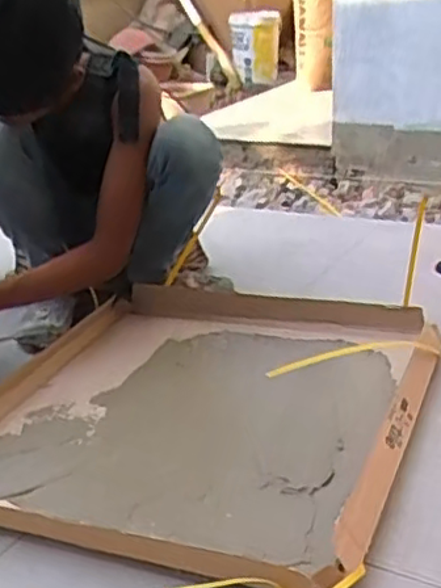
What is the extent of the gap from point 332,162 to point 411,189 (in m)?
0.257

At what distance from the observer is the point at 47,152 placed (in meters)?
1.287

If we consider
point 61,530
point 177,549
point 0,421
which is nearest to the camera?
point 177,549

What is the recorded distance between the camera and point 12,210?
1.336m

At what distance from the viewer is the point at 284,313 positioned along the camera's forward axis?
135.1 cm

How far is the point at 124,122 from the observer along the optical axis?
4.284 ft

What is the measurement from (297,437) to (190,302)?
46.2cm

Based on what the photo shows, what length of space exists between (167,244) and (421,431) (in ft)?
2.073

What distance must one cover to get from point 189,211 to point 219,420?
0.413 meters

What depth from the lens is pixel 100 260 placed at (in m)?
1.451

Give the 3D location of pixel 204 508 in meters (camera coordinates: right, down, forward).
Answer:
(-0.021, 0.271, 0.905)

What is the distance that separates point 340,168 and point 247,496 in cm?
158.9

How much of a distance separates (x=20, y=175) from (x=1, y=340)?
338 mm

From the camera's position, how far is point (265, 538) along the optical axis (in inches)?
33.41

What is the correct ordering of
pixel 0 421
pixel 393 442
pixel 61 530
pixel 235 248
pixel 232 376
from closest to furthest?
pixel 61 530 → pixel 393 442 → pixel 0 421 → pixel 232 376 → pixel 235 248

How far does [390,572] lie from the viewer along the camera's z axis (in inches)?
31.67

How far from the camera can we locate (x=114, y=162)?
1.352 metres

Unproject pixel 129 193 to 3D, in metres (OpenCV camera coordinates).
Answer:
(-0.168, -0.182, 1.398)

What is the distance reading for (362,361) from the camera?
118.3cm

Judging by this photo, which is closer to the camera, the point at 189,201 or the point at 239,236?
the point at 189,201

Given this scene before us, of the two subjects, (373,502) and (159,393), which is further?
(159,393)

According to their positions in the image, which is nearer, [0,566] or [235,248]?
[0,566]

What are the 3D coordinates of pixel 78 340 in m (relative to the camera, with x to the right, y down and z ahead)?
(-0.259, 0.086, 1.340)
